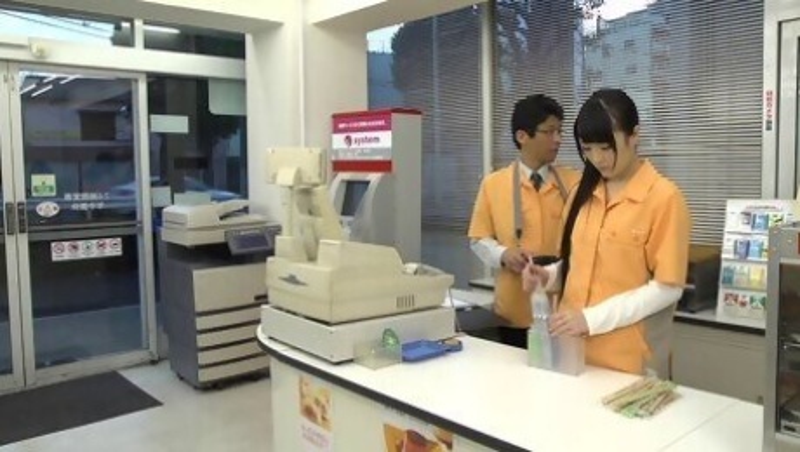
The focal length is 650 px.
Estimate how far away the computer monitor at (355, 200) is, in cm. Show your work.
Edge pixels: (358, 180), (351, 216)
Real size ≈ 20.8 cm
Size in the image = √((358 − 351)² + (216 − 180)²) = 37 px
Depth = focal length × real size ÷ size in the image = 650 × 20.8 ÷ 37 = 365.4 cm
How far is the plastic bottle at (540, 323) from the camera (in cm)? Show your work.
Edge pixels: (539, 286), (541, 368)
Real size ≈ 23.4 cm
Size in the image = √((541 − 539)² + (368 − 286)²) = 82 px
Depth = focal length × real size ÷ size in the image = 650 × 23.4 ÷ 82 = 185.5 cm
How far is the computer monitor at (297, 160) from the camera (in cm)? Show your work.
Edge pixels: (266, 163), (325, 165)
Real size ≈ 19.9 cm
Size in the image = √((325 − 266)² + (165 − 163)²) = 59 px
Depth = focal length × real size ÷ size in the image = 650 × 19.9 ÷ 59 = 219.2 cm
